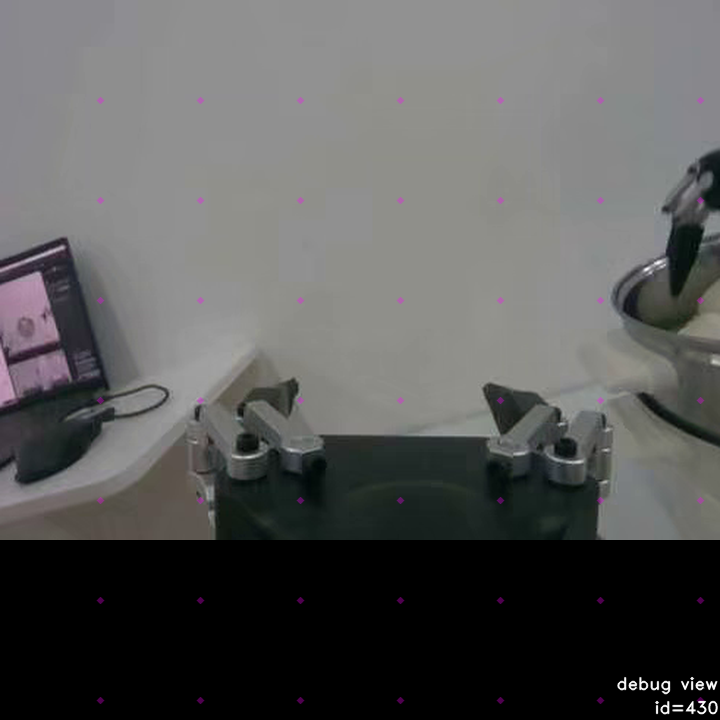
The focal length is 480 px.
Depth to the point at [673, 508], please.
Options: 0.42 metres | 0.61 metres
0.42 metres
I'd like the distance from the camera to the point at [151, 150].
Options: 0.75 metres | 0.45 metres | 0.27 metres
0.75 metres
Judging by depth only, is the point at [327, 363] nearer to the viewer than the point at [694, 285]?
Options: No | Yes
No
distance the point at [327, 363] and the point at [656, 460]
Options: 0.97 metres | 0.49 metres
0.49 metres
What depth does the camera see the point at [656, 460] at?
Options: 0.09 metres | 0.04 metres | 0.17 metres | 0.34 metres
0.34 metres
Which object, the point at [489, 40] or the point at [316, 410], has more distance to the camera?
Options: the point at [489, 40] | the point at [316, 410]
the point at [316, 410]
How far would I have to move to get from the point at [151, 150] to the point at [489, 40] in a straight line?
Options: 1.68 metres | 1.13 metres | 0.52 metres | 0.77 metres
0.52 metres
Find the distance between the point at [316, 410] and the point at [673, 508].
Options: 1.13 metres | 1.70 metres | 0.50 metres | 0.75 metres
0.50 metres
